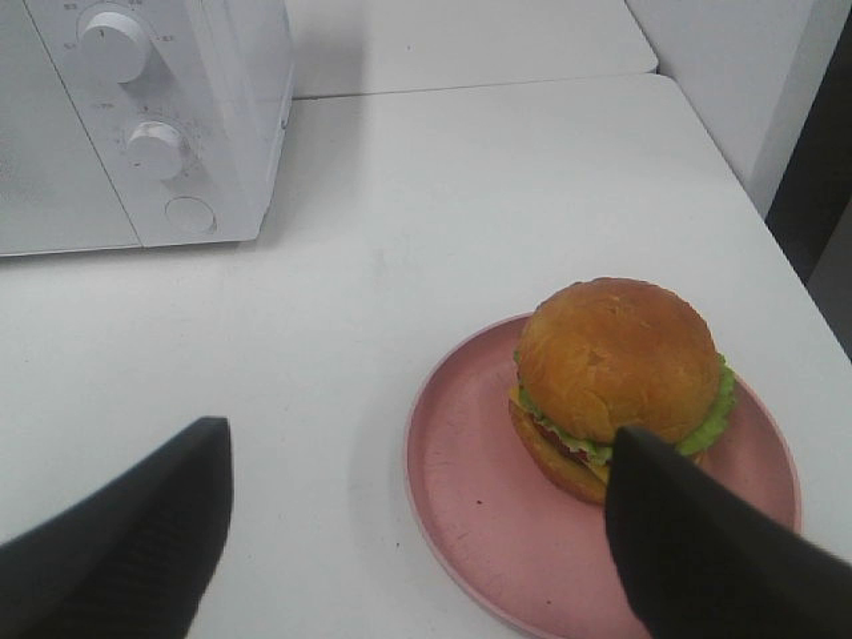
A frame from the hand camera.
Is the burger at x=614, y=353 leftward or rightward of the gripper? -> Compared with the jaws, the burger at x=614, y=353 is off to the right.
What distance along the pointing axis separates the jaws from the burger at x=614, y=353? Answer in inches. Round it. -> Along where the gripper points, the separation between its tips and the burger at x=614, y=353 is 7 inches.
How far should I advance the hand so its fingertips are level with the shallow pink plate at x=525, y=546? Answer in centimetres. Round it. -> Projected onto the approach axis, the distance from the fingertips to the shallow pink plate at x=525, y=546 comes to 18 centimetres.
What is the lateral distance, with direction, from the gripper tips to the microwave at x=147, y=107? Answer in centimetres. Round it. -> The side-to-side move that centers the gripper on the microwave at x=147, y=107 is 17 centimetres to the left.
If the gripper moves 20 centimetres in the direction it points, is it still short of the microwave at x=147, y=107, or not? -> yes
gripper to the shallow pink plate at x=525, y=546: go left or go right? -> The side of the gripper that the shallow pink plate at x=525, y=546 is on is the right.
